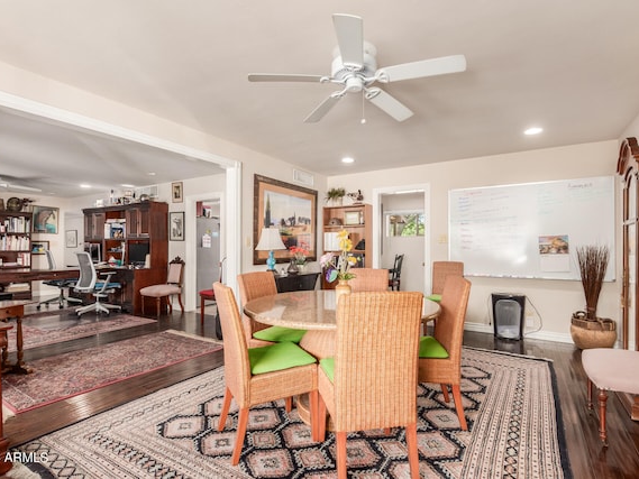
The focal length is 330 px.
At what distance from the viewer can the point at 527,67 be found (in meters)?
2.23

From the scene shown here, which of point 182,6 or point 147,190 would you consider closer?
point 182,6

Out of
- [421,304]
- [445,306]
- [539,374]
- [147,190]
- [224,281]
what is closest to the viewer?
[421,304]

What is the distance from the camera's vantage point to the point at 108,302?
247 inches

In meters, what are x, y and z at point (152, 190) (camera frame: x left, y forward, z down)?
(3.25, 6.62, -0.96)

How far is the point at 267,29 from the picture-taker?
1883mm

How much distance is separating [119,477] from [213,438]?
49 cm

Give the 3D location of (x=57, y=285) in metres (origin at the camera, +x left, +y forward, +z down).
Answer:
(4.81, 6.30, 0.85)

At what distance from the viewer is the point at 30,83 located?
245 centimetres

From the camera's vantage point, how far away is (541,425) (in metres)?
2.09

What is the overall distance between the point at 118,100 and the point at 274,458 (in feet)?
9.72

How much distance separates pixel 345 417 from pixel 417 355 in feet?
1.46

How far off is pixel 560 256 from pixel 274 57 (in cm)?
400

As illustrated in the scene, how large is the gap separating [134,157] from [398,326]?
4.44 m

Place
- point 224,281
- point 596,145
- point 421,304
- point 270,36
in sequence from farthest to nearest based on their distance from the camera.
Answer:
point 224,281 → point 596,145 → point 270,36 → point 421,304

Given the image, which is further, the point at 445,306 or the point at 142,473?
the point at 445,306

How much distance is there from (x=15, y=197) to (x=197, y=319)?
5.40 m

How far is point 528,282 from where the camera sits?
4.28 meters

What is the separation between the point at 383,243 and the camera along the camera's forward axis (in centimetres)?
706

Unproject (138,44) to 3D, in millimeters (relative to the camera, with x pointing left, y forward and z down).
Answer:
(1087, 2049, -1178)

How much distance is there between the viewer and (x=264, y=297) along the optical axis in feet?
8.73

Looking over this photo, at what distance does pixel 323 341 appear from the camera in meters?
2.14

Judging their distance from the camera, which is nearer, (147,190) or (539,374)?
(539,374)
